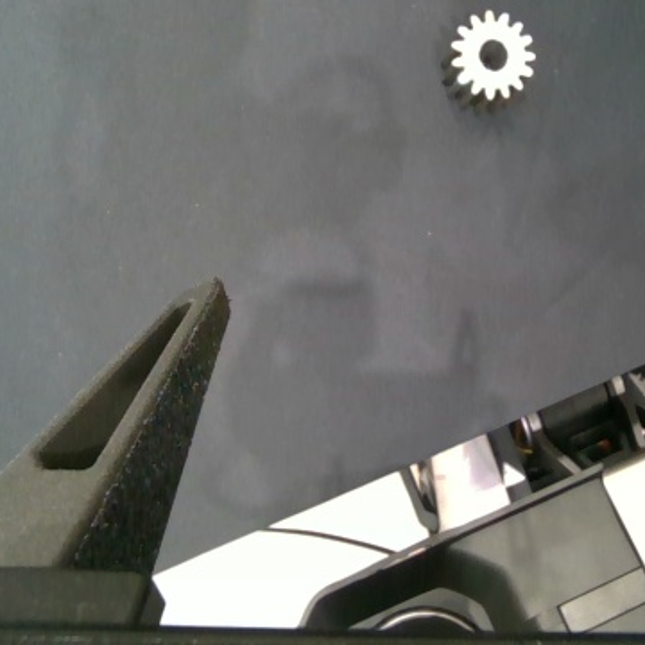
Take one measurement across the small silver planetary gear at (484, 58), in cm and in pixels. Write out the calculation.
Physical size ~ 3.9 cm
Edges: (454, 52), (530, 67)
Apparent size = sqrt((530 - 454)**2 + (67 - 52)**2) = 77 px
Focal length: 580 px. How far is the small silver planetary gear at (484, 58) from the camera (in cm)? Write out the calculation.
Distance = focal length * physical size / apparent size = 580 * 3.9 / 77 = 29.4 cm
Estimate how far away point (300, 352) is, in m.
0.311
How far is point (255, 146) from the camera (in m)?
0.296
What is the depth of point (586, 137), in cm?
32.5
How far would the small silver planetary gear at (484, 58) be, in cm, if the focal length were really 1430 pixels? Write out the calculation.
Distance = focal length * physical size / apparent size = 1430 * 3.9 / 77 = 72.4 cm
